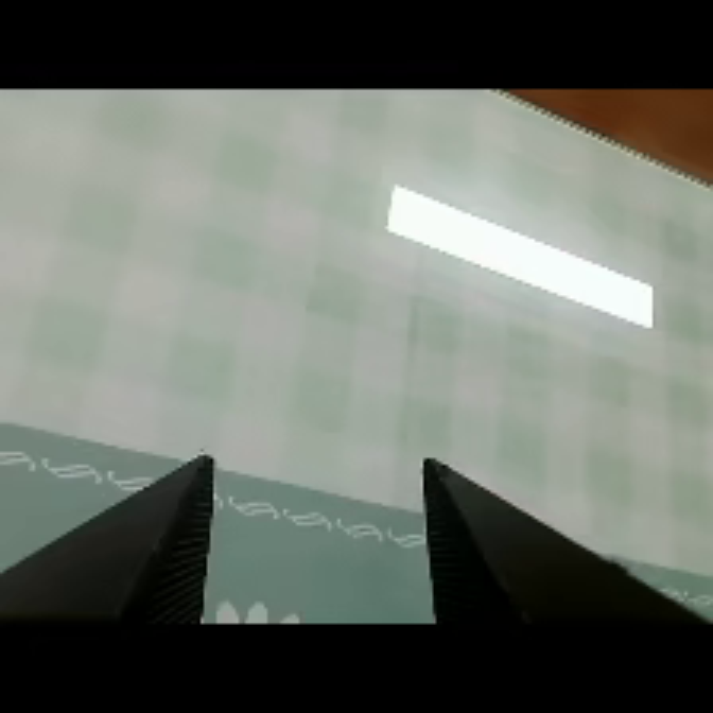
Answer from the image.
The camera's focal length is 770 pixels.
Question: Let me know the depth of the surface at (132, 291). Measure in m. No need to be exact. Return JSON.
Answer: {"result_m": 0.45}

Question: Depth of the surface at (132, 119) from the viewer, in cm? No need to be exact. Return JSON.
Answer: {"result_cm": 49}

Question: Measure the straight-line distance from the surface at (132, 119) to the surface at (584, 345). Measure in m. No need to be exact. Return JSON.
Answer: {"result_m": 0.36}

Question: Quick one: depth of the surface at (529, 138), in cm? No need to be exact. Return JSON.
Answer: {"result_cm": 63}

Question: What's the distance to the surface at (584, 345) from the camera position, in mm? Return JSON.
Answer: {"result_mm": 577}

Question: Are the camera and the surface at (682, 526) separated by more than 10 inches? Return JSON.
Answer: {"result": true}

